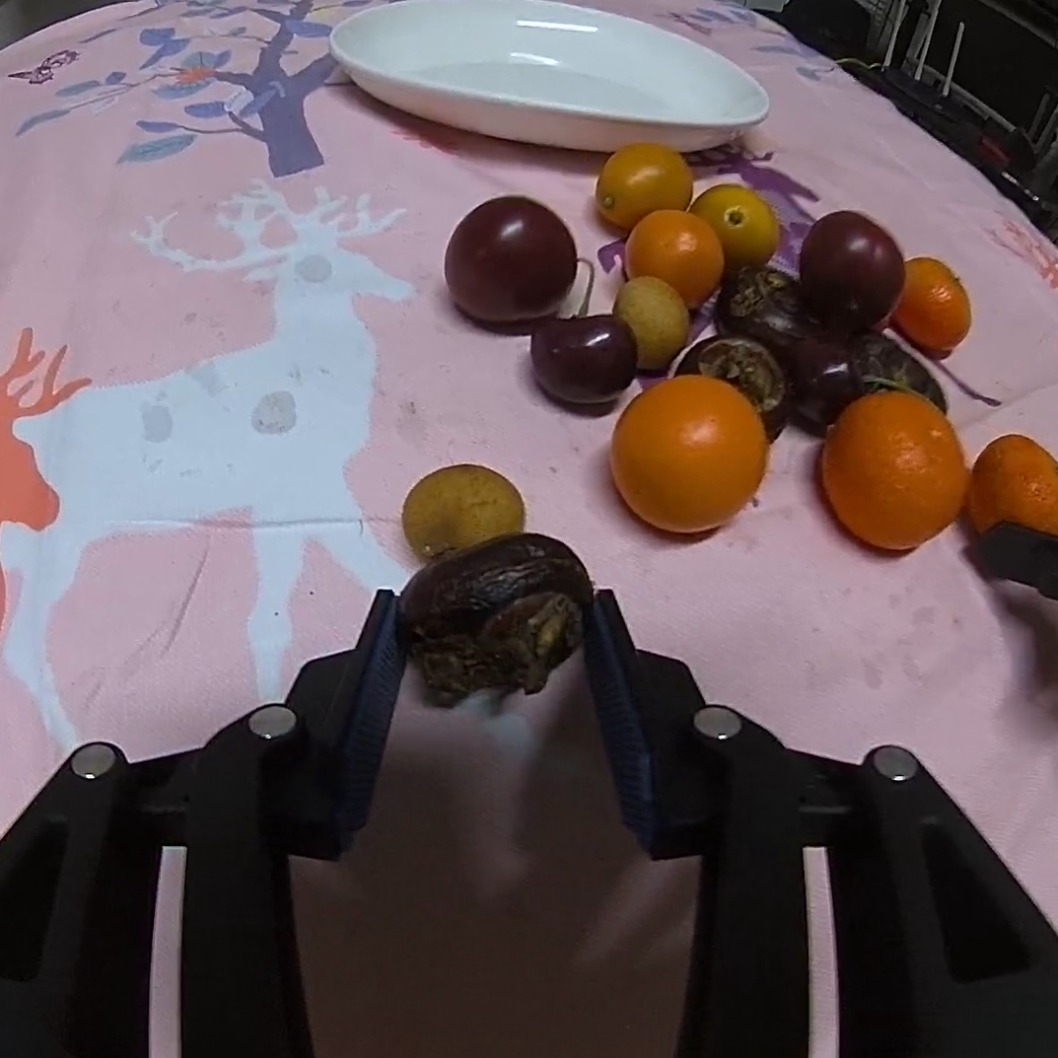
Prompt: Which side of the image would the yellow fruit at x=744, y=222 move toward on its way to the dark wrinkled fruit at x=492, y=613, the left or the right?
Response: Left.

Prompt: Left or right: which way does the yellow fruit at x=744, y=222 travel to reach the white plate at x=530, y=71 in this shot?
Response: Left.

Prompt: width of the dark wrinkled fruit at x=492, y=613 more than 8.6cm? Yes or no?
Response: No.

Prompt: The yellow fruit at x=744, y=222 is the goal; which way does the dark wrinkled fruit at x=492, y=613 move relative to the camera: farther or closer?
Response: Farther.

Prompt: does moving the white plate at x=530, y=71 to the dark wrinkled fruit at x=492, y=613 mean bringing it closer to the camera or farther from the camera?
Response: Closer.

Prompt: As seen in the frame, should the dark wrinkled fruit at x=492, y=613 be carried up or down to reach the yellow fruit at x=744, y=222?
Response: Up.

Prompt: The white plate at x=530, y=71 remains still. In the picture, must the dark wrinkled fruit at x=492, y=613 travel down or up to get to it?
Response: Up.

